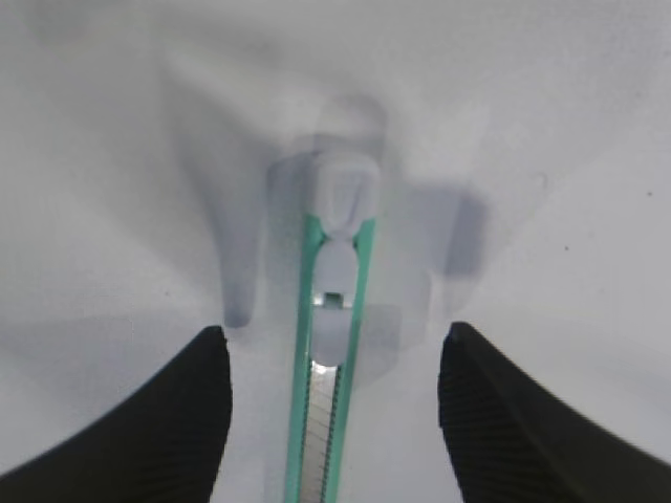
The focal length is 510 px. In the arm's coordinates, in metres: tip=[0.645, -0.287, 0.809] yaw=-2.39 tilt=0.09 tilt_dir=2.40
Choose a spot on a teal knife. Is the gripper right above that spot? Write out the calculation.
Teal knife: pixel (333, 314)
Going straight down, the gripper lands at: (332, 339)
Error right in the image ~ 0.000 m
Error up in the image ~ 0.008 m
Image right, in the arm's axes = (cos(yaw), sin(yaw)) = (cos(-2.39), sin(-2.39)) = (-0.731, -0.683)
Image up, in the arm's axes = (-sin(yaw), cos(yaw)) = (0.683, -0.731)
Move = error right * image right + error up * image up = 0.000 * (-0.731, -0.683) + 0.008 * (0.683, -0.731) = (0.005, -0.006) m
Target = tip + move = (0.645, -0.287) + (0.005, -0.006) = (0.650, -0.293) m
Length of the move = sqrt(0.005**2 + (-0.006)**2) = 0.008 m
Lined up (within 0.02 m)? 0.008 < 0.02, so yes
